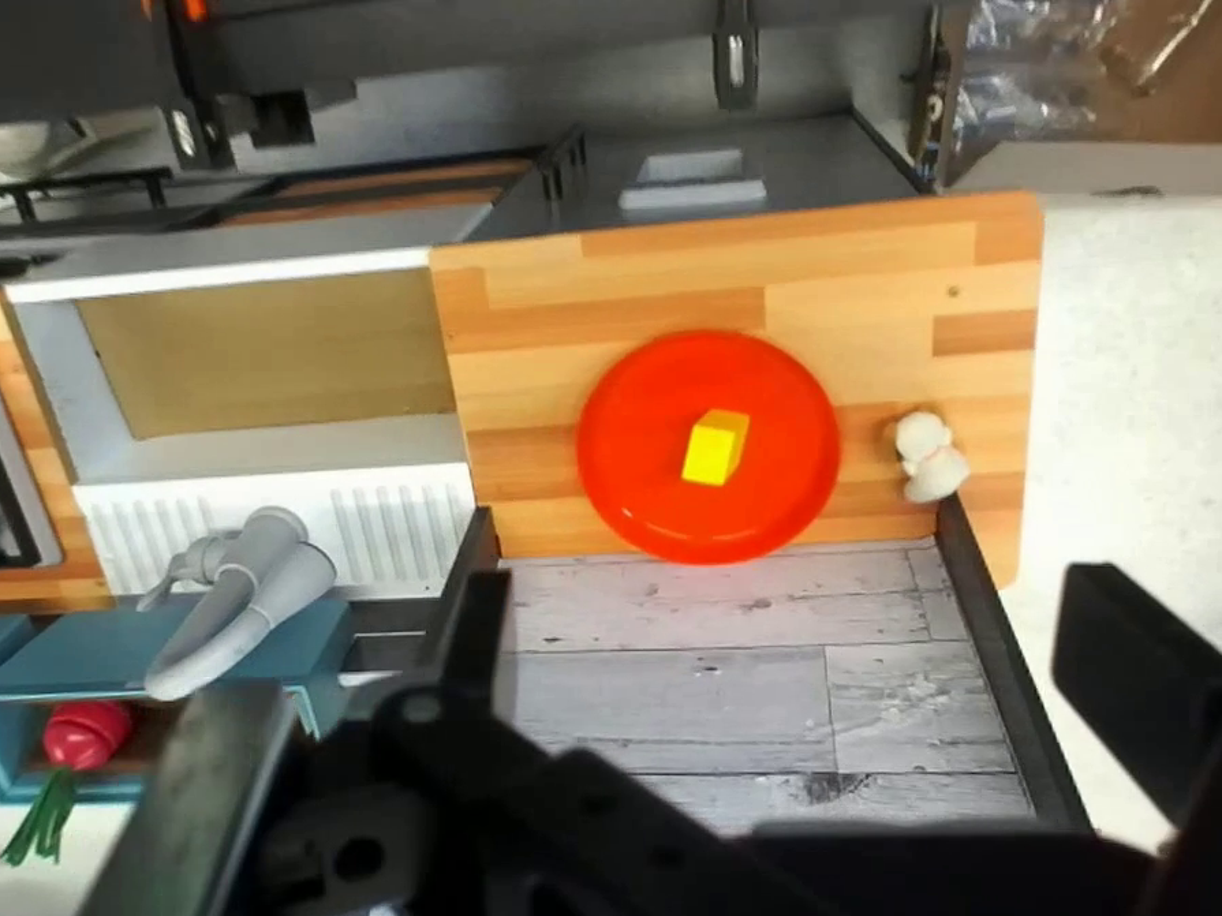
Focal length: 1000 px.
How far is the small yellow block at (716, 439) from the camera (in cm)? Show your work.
Actual size ≈ 5.3 cm
Edge pixels: (706, 484), (724, 410)
Size in the image = √((724 − 706)² + (484 − 410)²) = 76 px
Distance = focal length × actual size / size in the image = 1000 × 5.3 / 76 = 69.7 cm
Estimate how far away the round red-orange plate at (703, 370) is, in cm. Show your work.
Actual size ≈ 18.3 cm
Edge pixels: (578, 447), (839, 447)
Size in the image = 839 − 578 = 261 px
Distance = focal length × actual size / size in the image = 1000 × 18.3 / 261 = 70.1 cm
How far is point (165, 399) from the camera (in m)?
0.86
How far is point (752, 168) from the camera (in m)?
0.84
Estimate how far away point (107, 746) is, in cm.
76.5
